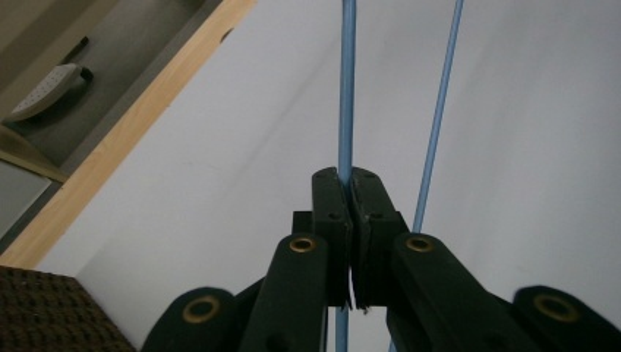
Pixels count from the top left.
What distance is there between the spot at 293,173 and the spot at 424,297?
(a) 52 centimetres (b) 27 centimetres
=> b
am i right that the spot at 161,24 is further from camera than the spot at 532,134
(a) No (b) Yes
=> b
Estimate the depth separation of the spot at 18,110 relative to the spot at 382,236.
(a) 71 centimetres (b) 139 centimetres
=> b
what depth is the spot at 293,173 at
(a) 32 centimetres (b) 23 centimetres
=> a
